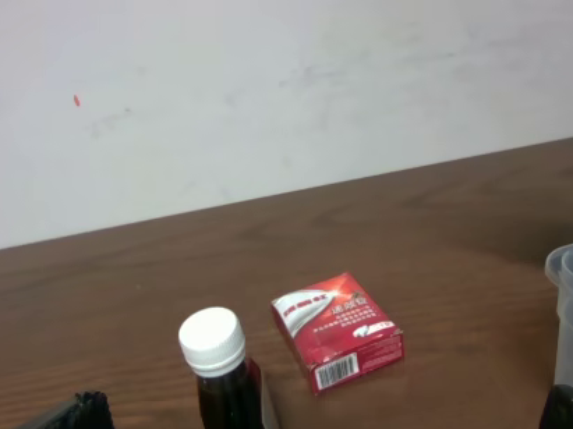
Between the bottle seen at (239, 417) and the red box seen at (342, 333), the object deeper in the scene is the red box.
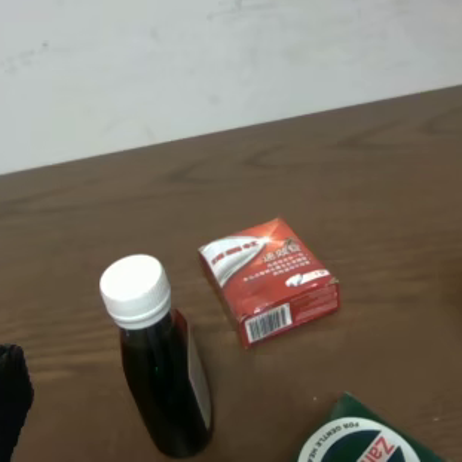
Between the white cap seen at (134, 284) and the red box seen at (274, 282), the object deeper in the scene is the red box.
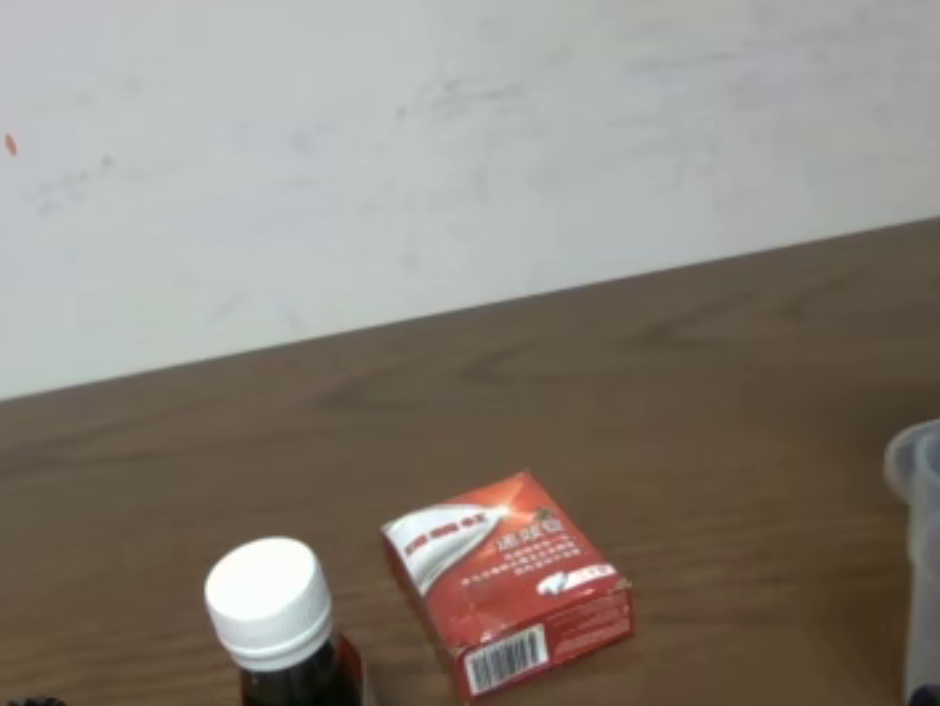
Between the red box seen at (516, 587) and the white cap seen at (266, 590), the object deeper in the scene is the red box.
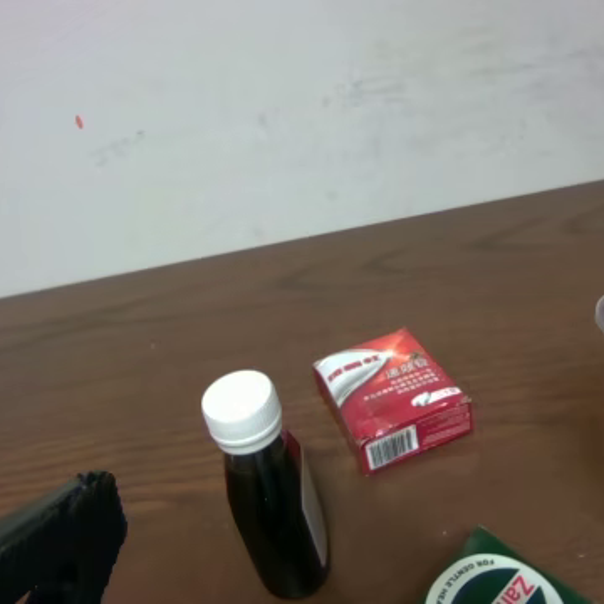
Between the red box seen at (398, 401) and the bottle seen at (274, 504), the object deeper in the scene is the red box.
